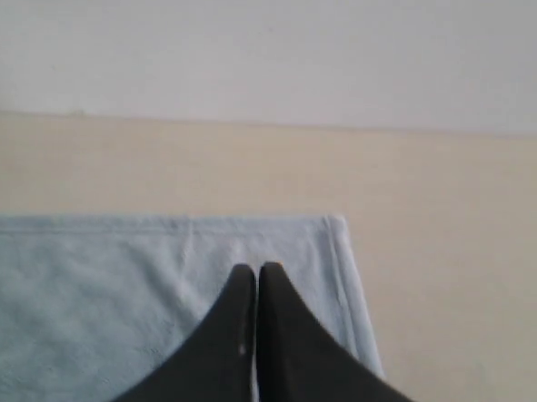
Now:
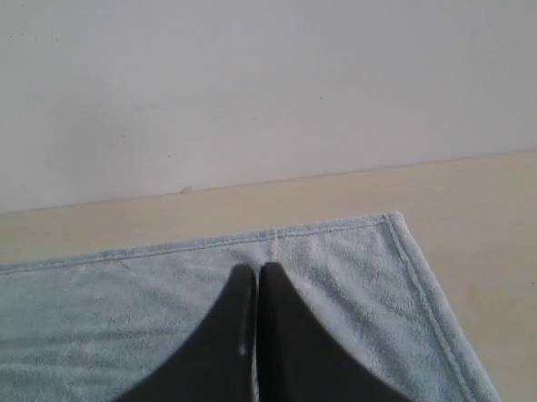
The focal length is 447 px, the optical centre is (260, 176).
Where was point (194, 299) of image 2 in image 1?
[74, 330]
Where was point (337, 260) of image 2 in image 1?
hidden
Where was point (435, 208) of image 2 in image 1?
[383, 213]
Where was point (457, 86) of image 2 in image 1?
[444, 57]
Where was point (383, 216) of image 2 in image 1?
[324, 220]
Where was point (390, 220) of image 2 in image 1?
[331, 230]
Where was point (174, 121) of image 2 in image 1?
[64, 30]
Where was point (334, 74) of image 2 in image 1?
[299, 13]
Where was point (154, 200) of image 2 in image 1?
[36, 127]
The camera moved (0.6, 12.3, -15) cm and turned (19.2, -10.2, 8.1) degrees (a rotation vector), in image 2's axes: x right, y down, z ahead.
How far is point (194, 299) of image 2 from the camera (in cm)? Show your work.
Match in image 1: (74, 330)
Lens distortion: small
Corrected for the turn = (74, 330) rotated by (-19.2, 10.2, -8.1) degrees = (172, 536)
Parallax in y = 536 − 299 = 237 px
Pixels from centre = 536 − 176 = 360 px
Depth = (focal length × move down − pixels from centre × move ahead) ÷ parallax = (447 × 12.3 − 360 × (-15)) ÷ 237 = (5498.1 − (-5400)) ÷ 237 = 10898.1 ÷ 237 = 46.0 cm
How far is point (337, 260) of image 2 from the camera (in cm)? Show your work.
Match in image 1: hidden, so can't triangulate
Depth ≈ 47.5 cm
